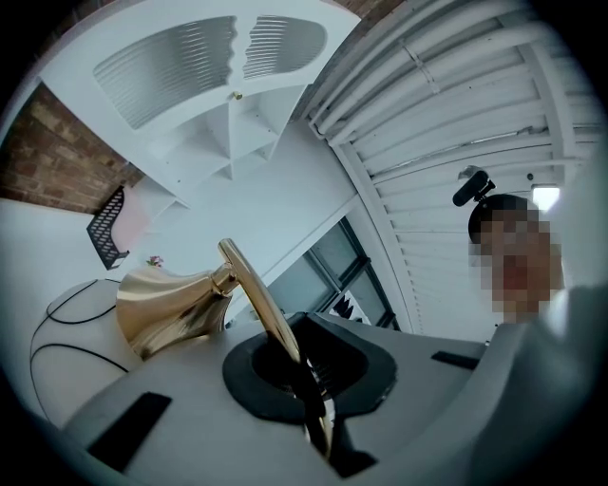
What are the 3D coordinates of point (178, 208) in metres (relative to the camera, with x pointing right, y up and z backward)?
(-0.834, 0.219, -0.743)

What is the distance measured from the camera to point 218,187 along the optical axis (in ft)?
2.836

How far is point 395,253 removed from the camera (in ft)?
6.285

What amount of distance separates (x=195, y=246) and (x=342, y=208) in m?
1.434

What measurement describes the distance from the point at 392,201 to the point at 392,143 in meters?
0.692

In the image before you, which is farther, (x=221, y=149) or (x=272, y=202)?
(x=272, y=202)

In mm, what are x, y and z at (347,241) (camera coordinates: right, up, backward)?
(628, 2, -2116)

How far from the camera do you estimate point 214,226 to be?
925 millimetres

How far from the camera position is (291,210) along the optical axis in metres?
1.260

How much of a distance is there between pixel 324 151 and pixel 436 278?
2336 millimetres

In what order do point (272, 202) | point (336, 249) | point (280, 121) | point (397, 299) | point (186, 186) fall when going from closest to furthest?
1. point (186, 186)
2. point (280, 121)
3. point (272, 202)
4. point (336, 249)
5. point (397, 299)

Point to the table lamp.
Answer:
[185,305]

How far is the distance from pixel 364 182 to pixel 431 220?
894mm

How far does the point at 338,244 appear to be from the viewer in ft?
6.676

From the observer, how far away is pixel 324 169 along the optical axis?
142.9cm

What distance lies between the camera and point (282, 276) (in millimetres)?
1573

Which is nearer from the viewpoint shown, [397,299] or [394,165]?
[394,165]

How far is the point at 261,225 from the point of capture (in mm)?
1132
